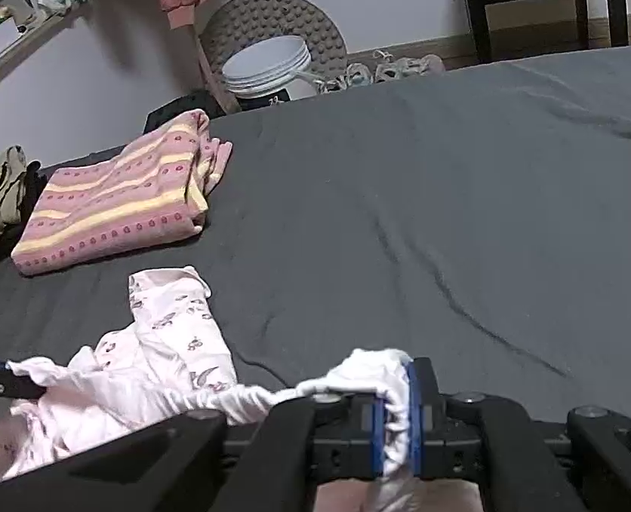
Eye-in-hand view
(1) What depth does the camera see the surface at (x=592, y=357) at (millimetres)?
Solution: Around 299 millimetres.
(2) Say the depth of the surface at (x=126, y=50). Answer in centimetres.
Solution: About 155.2 centimetres from the camera.
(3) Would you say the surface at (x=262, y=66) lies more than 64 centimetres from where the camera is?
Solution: yes
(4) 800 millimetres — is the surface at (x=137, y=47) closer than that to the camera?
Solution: no
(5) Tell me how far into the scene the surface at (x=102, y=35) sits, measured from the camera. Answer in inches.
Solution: Roughly 56.7 inches.
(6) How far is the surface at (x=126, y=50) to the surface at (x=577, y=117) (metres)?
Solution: It comes to 1.453 metres.
